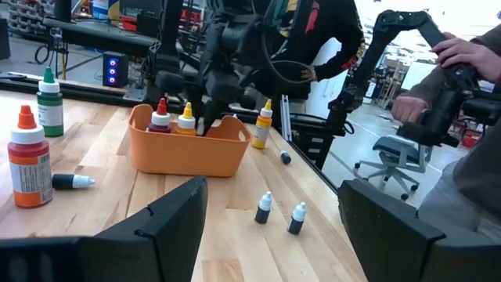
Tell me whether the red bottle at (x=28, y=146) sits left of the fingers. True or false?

True.

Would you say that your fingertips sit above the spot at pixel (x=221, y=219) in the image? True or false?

True.

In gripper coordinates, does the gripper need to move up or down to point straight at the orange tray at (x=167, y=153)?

Down.

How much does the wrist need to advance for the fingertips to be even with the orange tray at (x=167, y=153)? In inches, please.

11.3 inches.

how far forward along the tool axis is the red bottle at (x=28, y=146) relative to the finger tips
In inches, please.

6.6 inches.

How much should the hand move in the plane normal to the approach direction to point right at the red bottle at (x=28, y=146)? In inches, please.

10.4 inches to the left, 1.7 inches down.

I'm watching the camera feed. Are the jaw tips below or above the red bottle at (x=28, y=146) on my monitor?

Below.

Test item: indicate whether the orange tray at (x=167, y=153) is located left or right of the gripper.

Left.

